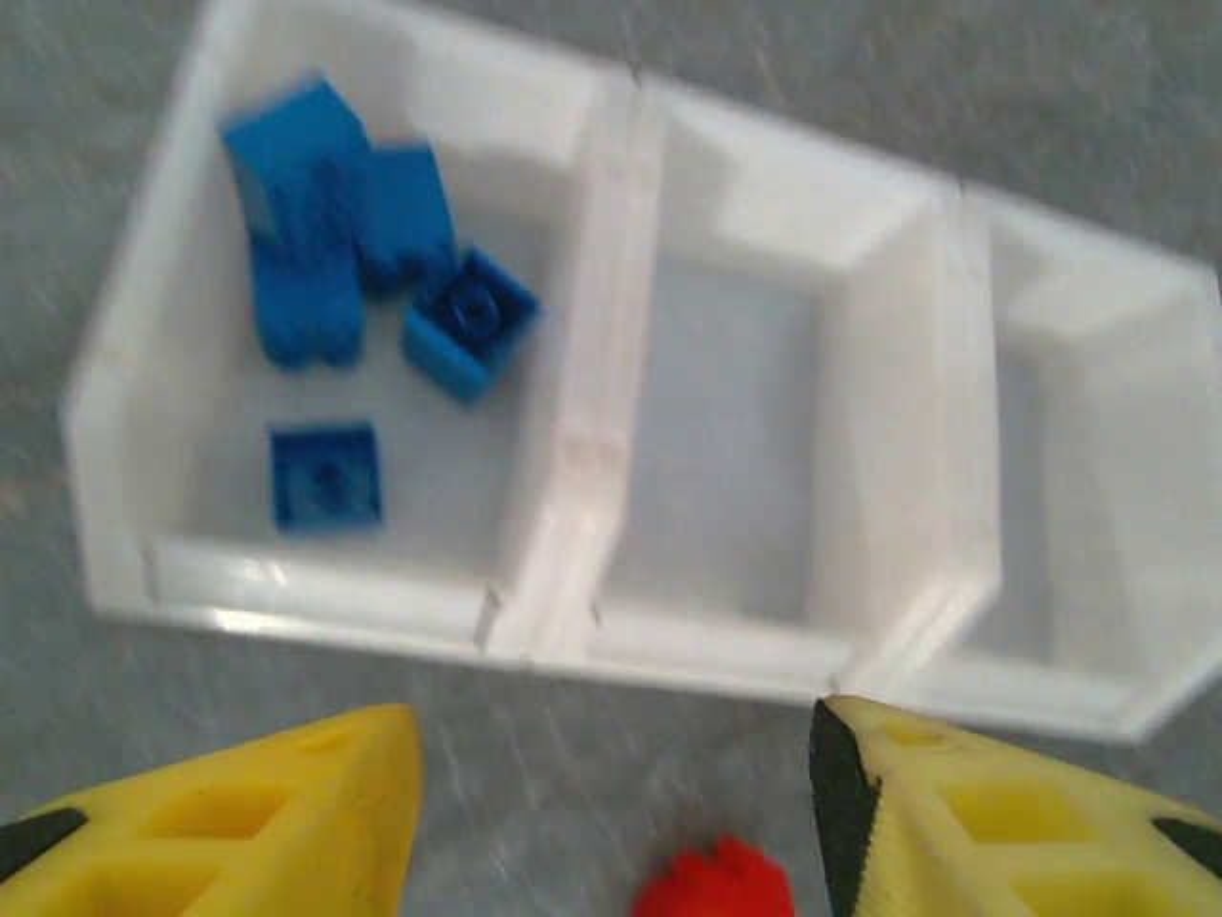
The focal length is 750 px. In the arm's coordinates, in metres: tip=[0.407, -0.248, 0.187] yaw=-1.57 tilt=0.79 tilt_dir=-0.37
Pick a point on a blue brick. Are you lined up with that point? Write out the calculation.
Blue brick: pixel (405, 230)
Spot straight below the gripper: (445, 701)
Gap right in the picture: about -0.024 m
Gap up in the picture: about 0.149 m
Picture right, in the arm's axes = (cos(yaw), sin(yaw)) = (cos(-1.57), sin(-1.57)) = (0.001, -1.000)
Picture up, in the arm's axes = (-sin(yaw), cos(yaw)) = (1.000, 0.001)
Move = gap right * picture right + gap up * picture up = -0.024 * (0.001, -1.000) + 0.149 * (1.000, 0.001) = (0.149, 0.024) m
New position = tip + move = (0.407, -0.248) + (0.149, 0.024) = (0.556, -0.224) m
Distance to move = sqrt(0.149^2 + 0.024^2) = 0.151 m
Lined up (within 0.02 m)? 0.151 >= 0.02, so no
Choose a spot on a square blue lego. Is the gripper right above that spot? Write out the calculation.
Square blue lego: pixel (325, 467)
Spot straight below the gripper: (445, 701)
Gap right in the picture: about -0.043 m
Gap up in the picture: about 0.070 m
Picture right, in the arm's axes = (cos(yaw), sin(yaw)) = (cos(-1.57), sin(-1.57)) = (0.001, -1.000)
Picture up, in the arm's axes = (-sin(yaw), cos(yaw)) = (1.000, 0.001)
Move = gap right * picture right + gap up * picture up = -0.043 * (0.001, -1.000) + 0.070 * (1.000, 0.001) = (0.070, 0.043) m
New position = tip + move = (0.407, -0.248) + (0.070, 0.043) = (0.477, -0.205) m
Distance to move = sqrt(0.070^2 + 0.043^2) = 0.082 m
Lined up (within 0.02 m)? 0.082 >= 0.02, so no
